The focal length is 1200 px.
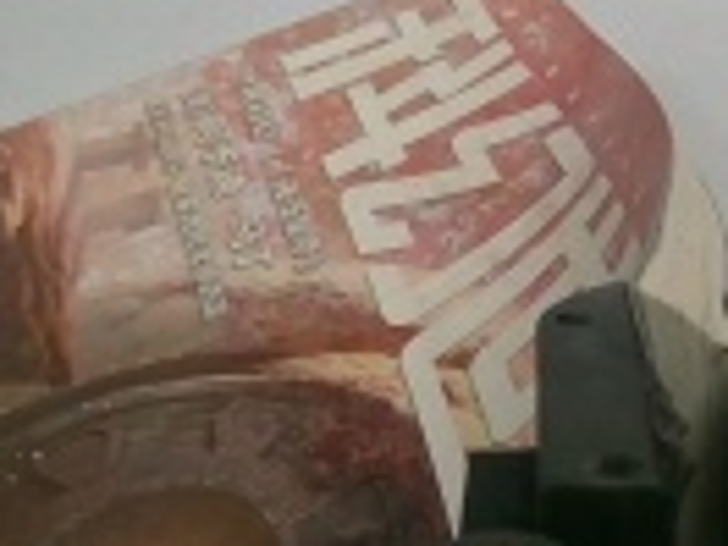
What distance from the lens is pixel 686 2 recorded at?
30.3 cm

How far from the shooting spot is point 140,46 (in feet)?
1.06

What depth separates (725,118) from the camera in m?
0.27

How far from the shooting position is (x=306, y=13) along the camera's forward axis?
0.32 meters
